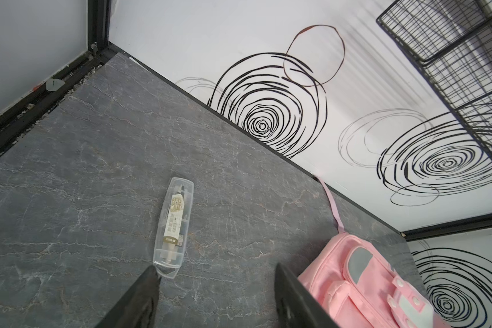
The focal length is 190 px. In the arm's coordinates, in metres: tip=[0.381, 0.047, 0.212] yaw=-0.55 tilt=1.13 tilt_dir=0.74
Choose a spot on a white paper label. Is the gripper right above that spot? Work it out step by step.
White paper label: pixel (171, 237)
Spot straight below the gripper: (132, 291)
Error right in the picture ~ 0.035 m
Error up in the picture ~ 0.062 m
Picture right, in the arm's axes = (cos(yaw), sin(yaw)) = (cos(-0.55), sin(-0.55)) = (0.853, -0.523)
Picture up, in the arm's axes = (-sin(yaw), cos(yaw)) = (0.523, 0.853)
Move = error right * picture right + error up * picture up = 0.035 * (0.853, -0.523) + 0.062 * (0.523, 0.853) = (0.062, 0.035) m
Target = tip + move = (0.381, 0.047) + (0.062, 0.035) = (0.443, 0.082) m
Distance to move = sqrt(0.062**2 + 0.035**2) = 0.071 m
Lined up (within 0.02 m)? 0.071 >= 0.02, so no
